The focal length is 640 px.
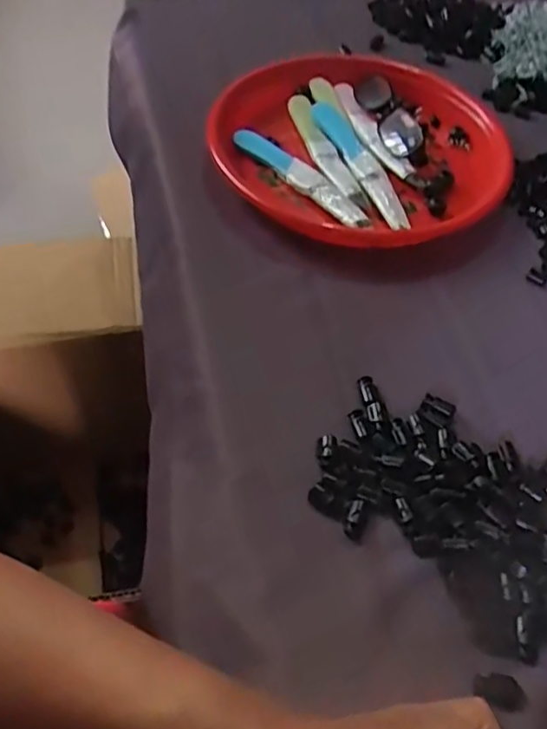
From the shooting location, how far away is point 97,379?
76.9cm

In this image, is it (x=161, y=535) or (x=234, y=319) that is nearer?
(x=161, y=535)

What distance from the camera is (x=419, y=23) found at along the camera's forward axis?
72.9cm

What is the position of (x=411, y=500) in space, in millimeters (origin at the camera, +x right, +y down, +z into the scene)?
(79, 78, 367)

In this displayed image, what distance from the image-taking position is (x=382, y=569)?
0.351 meters

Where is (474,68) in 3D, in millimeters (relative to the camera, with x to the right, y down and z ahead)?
(218, -321, 695)

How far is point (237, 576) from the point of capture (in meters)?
0.350

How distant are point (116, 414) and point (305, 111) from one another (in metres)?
0.432

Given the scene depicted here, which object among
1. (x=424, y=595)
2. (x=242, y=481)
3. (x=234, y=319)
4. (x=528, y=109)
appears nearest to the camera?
(x=424, y=595)

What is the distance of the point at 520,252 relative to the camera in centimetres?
51.1

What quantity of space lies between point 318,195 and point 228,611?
0.334 metres

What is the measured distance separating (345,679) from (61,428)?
23.31 inches

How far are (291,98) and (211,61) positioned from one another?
27.5 centimetres

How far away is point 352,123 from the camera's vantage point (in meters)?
0.586

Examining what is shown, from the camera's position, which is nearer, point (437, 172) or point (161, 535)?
point (161, 535)

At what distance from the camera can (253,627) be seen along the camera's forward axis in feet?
1.091

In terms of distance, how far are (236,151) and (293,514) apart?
351 millimetres

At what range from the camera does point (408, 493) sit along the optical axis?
14.53 inches

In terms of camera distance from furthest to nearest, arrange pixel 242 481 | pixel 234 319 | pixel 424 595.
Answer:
pixel 234 319, pixel 242 481, pixel 424 595

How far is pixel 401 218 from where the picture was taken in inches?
20.86

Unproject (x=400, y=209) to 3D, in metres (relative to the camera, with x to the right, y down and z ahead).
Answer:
(0.105, -0.129, 0.531)

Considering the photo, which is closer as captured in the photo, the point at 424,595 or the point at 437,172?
the point at 424,595

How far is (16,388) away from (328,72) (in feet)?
1.627
